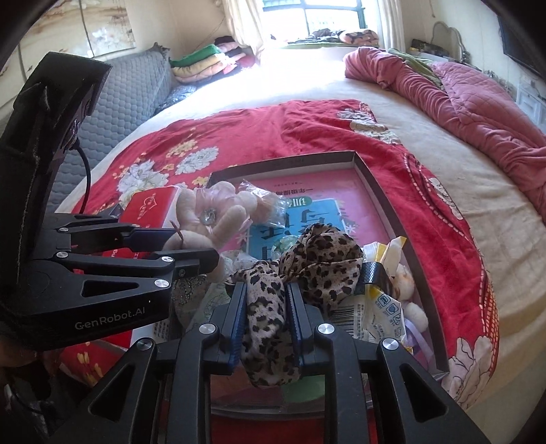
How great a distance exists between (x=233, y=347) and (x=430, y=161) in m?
0.421

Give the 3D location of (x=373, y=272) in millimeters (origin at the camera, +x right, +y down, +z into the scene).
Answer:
(65, 24, 119)

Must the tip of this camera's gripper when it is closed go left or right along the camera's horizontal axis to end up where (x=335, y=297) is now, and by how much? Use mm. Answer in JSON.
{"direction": "right", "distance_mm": 37}

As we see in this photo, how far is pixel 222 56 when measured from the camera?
4.463 ft

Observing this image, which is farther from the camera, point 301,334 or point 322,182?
point 322,182

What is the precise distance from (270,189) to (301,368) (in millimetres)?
258

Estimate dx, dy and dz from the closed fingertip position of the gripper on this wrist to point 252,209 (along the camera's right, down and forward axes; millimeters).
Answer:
(-16, -58, 56)

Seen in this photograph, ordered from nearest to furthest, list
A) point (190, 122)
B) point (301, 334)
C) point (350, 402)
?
point (350, 402), point (301, 334), point (190, 122)

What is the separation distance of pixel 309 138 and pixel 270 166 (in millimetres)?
136

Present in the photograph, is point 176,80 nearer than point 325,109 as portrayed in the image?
No

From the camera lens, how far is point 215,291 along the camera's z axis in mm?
159

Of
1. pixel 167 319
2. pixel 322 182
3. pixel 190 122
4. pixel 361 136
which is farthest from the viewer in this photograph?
pixel 190 122

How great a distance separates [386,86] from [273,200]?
82.9cm

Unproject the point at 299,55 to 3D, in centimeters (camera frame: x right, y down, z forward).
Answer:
(39.2, -226.9, 194.8)

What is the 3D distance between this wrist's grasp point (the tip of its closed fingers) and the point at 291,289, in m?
0.022

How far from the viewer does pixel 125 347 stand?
0.353ft

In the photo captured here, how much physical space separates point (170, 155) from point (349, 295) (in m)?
0.550

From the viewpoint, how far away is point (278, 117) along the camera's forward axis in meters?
0.493

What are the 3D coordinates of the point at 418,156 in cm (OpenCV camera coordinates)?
(28.5, -14.8, 30.8)

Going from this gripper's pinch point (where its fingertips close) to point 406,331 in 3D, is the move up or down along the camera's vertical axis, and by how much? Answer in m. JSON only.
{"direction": "down", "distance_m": 0.037}

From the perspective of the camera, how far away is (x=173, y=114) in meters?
0.869

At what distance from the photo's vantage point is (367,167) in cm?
24.9

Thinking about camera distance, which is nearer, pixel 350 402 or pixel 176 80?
pixel 350 402

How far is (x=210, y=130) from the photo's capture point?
1.751 feet

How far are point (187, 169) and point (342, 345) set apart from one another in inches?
17.05

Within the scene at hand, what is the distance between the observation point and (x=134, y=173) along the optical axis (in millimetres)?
496

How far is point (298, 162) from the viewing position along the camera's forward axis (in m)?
0.301
